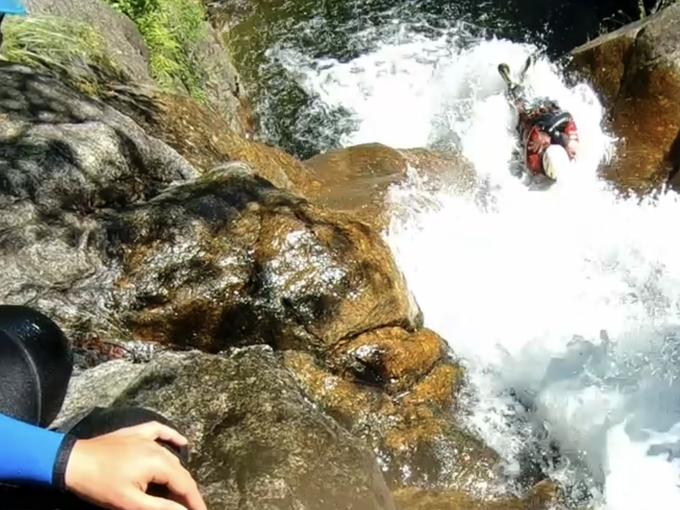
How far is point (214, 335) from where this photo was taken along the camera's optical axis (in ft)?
13.9

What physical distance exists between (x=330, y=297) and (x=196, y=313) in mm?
664

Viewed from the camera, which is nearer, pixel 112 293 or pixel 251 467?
pixel 251 467

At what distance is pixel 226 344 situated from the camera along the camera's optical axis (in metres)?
4.26

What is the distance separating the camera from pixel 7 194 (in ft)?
12.7

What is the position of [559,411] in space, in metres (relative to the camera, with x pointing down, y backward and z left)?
(0.89, -5.17, -1.25)

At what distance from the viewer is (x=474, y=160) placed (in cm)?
872

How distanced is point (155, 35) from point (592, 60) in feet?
14.2

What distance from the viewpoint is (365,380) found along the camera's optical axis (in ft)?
14.8

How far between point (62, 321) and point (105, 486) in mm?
2102

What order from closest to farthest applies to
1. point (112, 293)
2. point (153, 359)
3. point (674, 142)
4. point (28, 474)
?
point (28, 474) < point (153, 359) < point (112, 293) < point (674, 142)

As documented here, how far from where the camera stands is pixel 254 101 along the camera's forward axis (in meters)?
9.30

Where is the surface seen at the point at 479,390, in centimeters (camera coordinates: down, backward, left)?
(76, -510, -79)

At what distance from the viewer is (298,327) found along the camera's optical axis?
4.33m

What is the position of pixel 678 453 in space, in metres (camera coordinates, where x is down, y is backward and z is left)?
(1.10, -5.07, -1.88)

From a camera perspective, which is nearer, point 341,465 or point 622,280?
point 341,465

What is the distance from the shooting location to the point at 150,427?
1.81 meters

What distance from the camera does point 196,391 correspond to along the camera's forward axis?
9.12 feet

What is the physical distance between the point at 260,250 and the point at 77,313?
96cm

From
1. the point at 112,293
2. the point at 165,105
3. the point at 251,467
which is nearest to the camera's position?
the point at 251,467

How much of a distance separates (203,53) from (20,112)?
12.8 feet

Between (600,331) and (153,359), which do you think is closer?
(153,359)

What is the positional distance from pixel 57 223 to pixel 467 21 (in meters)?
7.98
